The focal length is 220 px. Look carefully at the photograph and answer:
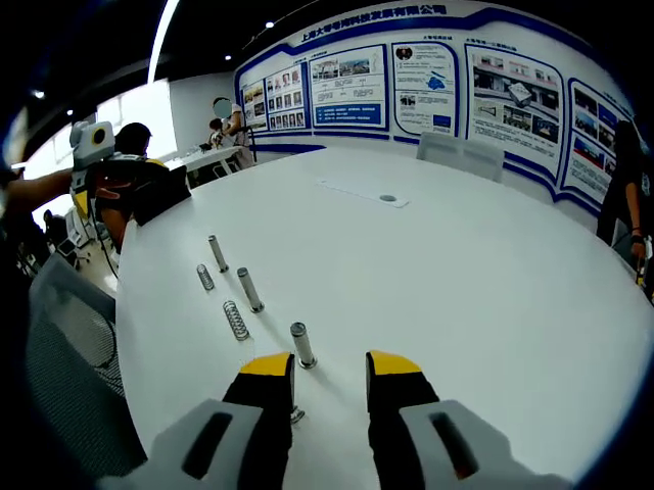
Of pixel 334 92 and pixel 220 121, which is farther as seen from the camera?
pixel 220 121

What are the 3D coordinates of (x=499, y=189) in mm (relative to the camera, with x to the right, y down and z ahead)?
(641, -242, 609)

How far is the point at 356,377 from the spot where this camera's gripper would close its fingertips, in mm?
65

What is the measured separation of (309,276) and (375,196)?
0.304 m

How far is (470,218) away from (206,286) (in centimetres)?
51.5

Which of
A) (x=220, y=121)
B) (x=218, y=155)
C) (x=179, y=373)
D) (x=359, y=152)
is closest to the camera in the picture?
(x=179, y=373)

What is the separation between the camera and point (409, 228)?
1.215 ft

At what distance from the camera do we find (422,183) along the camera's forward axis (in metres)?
0.594

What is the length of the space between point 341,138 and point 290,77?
140.2 cm

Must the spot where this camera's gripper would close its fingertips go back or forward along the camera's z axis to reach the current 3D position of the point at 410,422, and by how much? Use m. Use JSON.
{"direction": "back", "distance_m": 0.081}

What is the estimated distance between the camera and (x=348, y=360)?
0.180 meters

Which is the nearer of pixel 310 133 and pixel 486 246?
pixel 486 246

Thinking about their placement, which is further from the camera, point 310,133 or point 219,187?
point 310,133

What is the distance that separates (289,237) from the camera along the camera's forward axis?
0.361 meters

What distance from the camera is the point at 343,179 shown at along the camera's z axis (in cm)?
61.9

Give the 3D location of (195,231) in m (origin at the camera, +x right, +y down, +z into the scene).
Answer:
(-0.298, -0.048, 0.408)

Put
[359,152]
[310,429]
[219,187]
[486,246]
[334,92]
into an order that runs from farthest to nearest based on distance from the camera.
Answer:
[334,92] → [359,152] → [219,187] → [486,246] → [310,429]

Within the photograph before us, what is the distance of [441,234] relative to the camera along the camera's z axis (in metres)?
0.350

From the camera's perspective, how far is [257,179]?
696mm

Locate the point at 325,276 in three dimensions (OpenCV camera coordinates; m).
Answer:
(-0.007, 0.030, 0.277)

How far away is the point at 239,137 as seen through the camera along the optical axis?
2.186m

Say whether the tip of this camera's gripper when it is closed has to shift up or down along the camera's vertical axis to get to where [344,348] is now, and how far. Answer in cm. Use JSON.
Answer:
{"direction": "down", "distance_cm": 2.9}

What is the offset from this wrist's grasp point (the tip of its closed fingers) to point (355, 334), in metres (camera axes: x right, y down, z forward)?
(0.020, 0.020, 0.079)

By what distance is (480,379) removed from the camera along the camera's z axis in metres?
0.141

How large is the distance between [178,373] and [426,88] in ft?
7.851

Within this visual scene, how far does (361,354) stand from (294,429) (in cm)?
9.3

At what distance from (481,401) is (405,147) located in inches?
92.27
